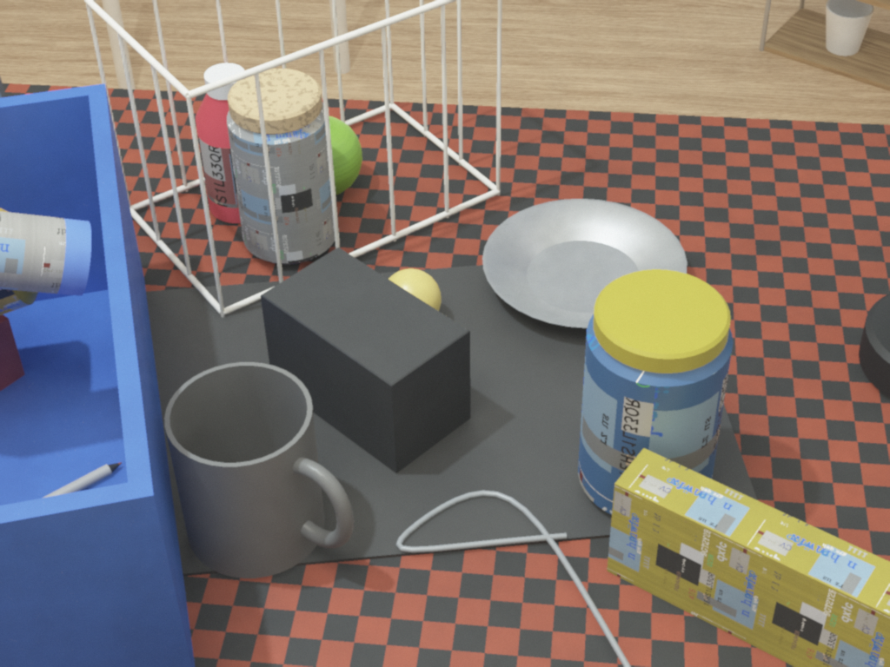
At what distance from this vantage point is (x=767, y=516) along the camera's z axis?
81.3 centimetres

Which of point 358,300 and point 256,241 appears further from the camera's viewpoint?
point 256,241

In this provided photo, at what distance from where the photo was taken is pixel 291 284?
3.163ft

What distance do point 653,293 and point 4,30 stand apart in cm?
218.4

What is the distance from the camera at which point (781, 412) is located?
98.5cm

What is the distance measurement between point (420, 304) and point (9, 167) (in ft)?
0.985

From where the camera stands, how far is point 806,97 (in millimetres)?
2533

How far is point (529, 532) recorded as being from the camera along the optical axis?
907 millimetres

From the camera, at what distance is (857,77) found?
8.418 ft

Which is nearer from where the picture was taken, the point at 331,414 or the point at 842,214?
the point at 331,414

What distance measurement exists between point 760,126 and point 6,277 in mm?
654

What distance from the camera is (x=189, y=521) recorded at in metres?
0.876

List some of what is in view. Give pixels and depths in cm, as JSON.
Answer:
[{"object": "jar", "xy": [653, 377], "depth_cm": 82.6}]

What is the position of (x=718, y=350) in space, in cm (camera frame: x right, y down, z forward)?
(15.4, 1.0, 82.9)

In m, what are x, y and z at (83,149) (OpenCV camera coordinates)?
(-0.248, -0.126, 1.004)

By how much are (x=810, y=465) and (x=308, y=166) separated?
40.4cm

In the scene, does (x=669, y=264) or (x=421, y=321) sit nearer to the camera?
(x=421, y=321)

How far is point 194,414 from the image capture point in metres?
0.885
